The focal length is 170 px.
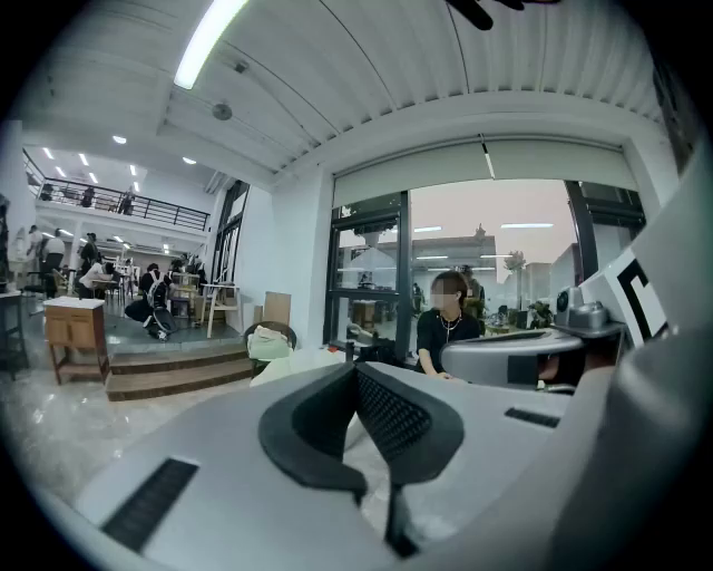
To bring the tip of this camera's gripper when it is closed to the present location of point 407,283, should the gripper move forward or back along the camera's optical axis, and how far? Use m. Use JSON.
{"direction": "forward", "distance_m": 1.380}

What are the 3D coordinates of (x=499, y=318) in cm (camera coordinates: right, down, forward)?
(120.9, 30.1, 113.8)

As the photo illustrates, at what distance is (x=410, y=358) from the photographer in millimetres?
1521

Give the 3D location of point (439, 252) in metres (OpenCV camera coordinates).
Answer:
(0.761, -0.270, 1.412)

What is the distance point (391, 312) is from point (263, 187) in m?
2.70

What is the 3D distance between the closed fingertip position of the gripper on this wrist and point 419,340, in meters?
1.16

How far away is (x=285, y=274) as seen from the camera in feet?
6.72

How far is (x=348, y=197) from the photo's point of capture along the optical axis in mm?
1868

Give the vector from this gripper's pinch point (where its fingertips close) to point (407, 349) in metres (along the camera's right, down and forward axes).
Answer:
(0.485, 0.582, 1.380)

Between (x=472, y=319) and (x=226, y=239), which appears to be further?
(x=226, y=239)

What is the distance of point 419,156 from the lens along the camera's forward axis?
1.42m

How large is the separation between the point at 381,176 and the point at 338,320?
1781 millimetres

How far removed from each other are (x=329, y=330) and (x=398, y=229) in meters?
1.41

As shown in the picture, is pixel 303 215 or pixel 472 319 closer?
pixel 472 319

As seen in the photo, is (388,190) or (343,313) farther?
(343,313)

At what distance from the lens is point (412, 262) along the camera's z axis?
5.030ft

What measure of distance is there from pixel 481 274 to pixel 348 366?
5.129 ft

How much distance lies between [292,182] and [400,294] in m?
2.20

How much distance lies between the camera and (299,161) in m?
2.01

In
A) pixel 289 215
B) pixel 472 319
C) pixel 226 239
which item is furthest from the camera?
pixel 226 239

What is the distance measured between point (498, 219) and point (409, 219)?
2.650 ft

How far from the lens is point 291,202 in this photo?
84.11 inches

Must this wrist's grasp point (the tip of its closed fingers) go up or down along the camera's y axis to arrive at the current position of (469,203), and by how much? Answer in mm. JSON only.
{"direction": "up", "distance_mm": 765}

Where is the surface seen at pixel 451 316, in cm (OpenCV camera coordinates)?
(67.8, 23.7, 107.4)

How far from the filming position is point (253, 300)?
250.4 centimetres

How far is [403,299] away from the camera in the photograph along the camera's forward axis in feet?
4.91

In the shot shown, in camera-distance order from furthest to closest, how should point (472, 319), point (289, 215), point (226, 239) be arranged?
1. point (226, 239)
2. point (289, 215)
3. point (472, 319)
